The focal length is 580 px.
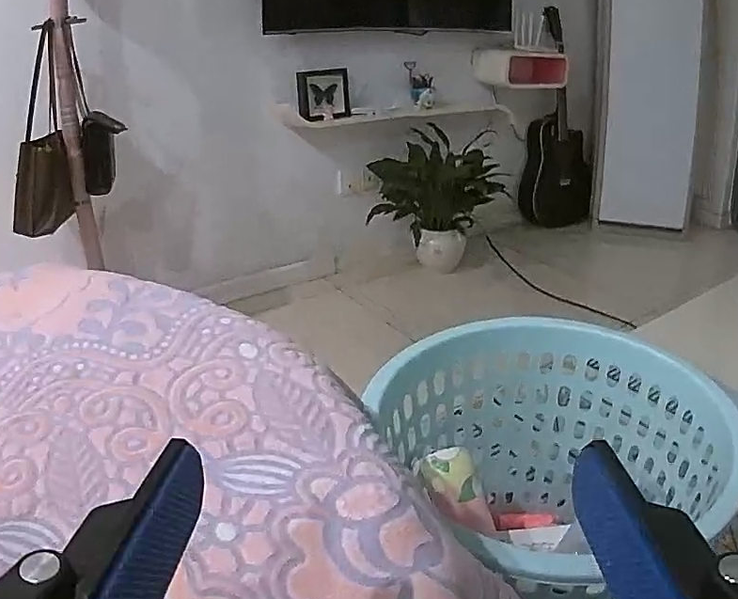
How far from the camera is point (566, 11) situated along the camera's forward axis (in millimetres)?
2367

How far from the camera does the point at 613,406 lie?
467mm

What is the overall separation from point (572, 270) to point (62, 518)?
2.226 m

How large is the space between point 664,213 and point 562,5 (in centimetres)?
110.7

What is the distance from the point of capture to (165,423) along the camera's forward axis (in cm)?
24.4

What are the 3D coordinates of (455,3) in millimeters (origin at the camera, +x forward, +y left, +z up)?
(2005, -322, 1139)

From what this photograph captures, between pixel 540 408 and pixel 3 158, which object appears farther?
pixel 3 158

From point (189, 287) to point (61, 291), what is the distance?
1.645 metres

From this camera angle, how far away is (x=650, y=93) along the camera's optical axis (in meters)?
2.293

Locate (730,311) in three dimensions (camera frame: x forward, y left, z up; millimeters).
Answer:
(1019, -737, -23)

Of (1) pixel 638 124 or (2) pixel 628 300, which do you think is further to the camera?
(1) pixel 638 124

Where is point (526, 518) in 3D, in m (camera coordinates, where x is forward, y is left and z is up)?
(0.528, -0.153, -0.216)

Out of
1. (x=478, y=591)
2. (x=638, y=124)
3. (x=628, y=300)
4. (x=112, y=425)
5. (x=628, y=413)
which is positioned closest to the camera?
(x=478, y=591)

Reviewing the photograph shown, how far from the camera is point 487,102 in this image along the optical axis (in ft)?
7.603

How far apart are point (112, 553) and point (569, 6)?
9.382ft

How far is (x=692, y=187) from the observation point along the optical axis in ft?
8.588

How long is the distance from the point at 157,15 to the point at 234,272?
92.4 cm

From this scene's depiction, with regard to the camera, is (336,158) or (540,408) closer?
(540,408)

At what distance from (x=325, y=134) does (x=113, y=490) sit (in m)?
1.920

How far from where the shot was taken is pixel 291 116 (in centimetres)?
188.0

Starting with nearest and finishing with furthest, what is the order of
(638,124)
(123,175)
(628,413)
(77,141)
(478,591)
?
1. (478,591)
2. (628,413)
3. (77,141)
4. (123,175)
5. (638,124)

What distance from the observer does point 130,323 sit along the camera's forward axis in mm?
320

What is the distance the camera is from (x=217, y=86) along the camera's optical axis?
5.725 ft
